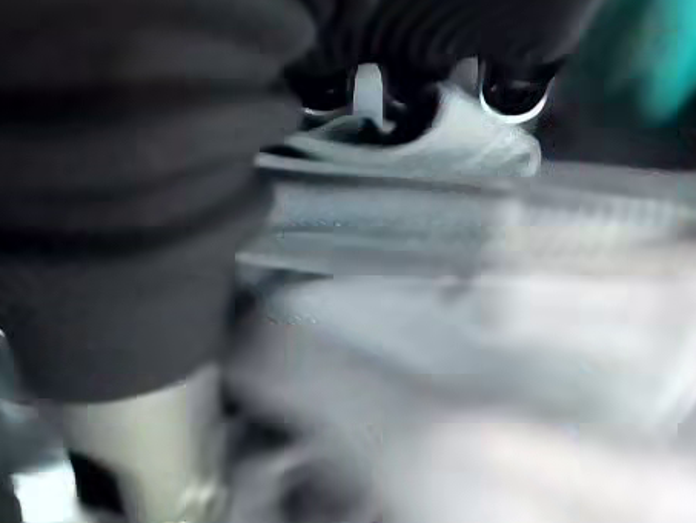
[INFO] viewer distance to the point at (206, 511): 7.4 centimeters
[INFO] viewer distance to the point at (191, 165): 4.8 centimeters
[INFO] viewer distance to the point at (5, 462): 9.7 centimeters
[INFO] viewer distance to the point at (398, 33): 7.6 centimeters
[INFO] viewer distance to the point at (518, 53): 8.3 centimeters
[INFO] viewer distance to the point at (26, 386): 5.8 centimeters
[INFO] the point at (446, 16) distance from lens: 7.3 centimeters
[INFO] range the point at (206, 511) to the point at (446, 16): 8.2 centimeters
